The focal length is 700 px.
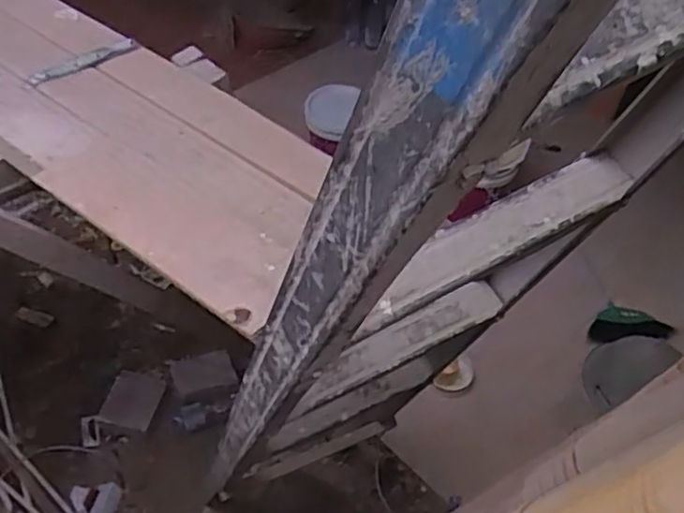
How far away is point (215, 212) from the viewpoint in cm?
102.5

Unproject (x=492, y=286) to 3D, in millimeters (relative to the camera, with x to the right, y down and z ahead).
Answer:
(246, 50, 1145)

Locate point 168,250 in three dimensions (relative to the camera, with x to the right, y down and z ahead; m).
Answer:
(-0.239, -0.008, 0.962)

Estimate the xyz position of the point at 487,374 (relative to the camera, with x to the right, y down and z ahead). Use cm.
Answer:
(49.2, 40.0, 236.5)

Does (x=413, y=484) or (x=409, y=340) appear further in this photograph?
(x=413, y=484)

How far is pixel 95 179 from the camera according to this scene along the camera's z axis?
102.8 cm

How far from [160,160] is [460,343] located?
679 mm

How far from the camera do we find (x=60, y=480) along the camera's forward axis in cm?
197.8

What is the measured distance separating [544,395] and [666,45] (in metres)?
2.016

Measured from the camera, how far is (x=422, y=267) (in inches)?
30.07

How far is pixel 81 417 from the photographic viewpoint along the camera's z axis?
2.092 metres

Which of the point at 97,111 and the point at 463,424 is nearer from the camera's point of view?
the point at 97,111

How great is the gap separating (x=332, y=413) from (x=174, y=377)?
938 millimetres

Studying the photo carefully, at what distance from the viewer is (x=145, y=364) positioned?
2209 millimetres

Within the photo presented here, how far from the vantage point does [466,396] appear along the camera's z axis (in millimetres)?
2315

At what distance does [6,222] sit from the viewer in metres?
1.157

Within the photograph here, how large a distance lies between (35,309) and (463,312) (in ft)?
5.440

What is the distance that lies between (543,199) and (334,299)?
0.383 metres

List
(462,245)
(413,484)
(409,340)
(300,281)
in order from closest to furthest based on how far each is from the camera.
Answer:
1. (300,281)
2. (462,245)
3. (409,340)
4. (413,484)

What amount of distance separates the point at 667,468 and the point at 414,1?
302 mm

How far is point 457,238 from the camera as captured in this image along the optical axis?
80.3cm

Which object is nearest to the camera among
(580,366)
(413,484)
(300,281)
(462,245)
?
(300,281)

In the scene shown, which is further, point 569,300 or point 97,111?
point 569,300
